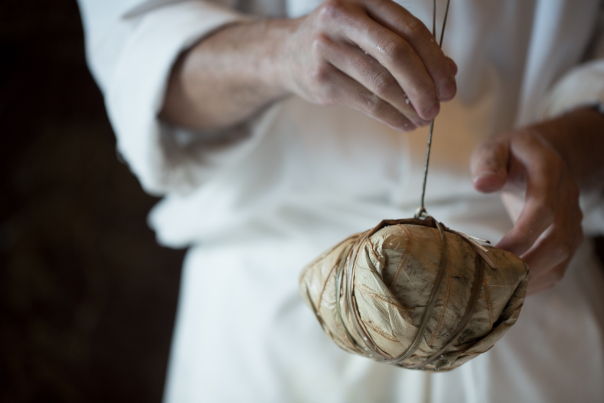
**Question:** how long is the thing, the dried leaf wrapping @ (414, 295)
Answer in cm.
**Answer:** 14.0 cm

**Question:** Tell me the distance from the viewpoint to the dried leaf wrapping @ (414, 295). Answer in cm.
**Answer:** 36.9 cm

